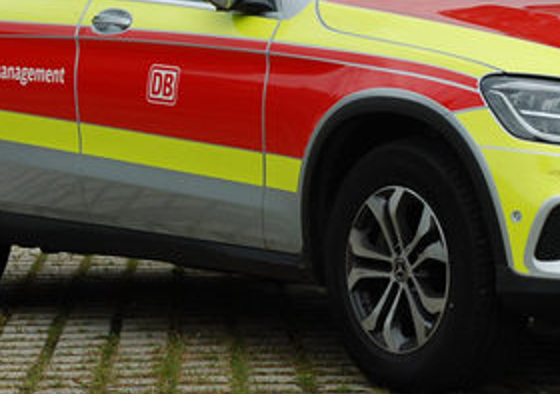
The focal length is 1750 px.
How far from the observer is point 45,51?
6868mm

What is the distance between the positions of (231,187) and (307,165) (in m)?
0.42

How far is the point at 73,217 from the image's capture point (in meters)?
6.86

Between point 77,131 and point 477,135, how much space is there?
6.80ft

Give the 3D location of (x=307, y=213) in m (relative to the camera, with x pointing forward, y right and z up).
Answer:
(5.80, 0.09, -0.05)

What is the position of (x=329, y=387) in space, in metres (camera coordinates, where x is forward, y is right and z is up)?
(5.75, 0.16, -0.62)

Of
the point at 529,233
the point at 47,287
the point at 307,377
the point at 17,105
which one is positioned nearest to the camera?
the point at 529,233

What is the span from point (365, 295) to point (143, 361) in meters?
1.04

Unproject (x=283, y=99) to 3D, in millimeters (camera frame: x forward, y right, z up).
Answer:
(5808, 10, 325)

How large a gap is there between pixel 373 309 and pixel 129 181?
50.1 inches

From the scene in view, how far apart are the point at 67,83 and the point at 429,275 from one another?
1.95 metres

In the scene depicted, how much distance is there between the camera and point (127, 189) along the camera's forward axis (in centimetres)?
652

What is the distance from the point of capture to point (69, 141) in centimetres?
675

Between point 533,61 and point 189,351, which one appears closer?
point 533,61

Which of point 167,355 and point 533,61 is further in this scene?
point 167,355

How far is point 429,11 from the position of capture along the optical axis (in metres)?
5.62

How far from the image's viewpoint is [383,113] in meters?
5.51

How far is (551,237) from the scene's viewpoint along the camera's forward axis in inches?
197

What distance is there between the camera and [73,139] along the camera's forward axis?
6.73 m

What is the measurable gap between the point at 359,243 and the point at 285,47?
73 cm

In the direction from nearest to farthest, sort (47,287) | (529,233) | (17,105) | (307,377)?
(529,233)
(307,377)
(17,105)
(47,287)

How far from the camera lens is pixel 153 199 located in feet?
21.0

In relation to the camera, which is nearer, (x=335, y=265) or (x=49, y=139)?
(x=335, y=265)
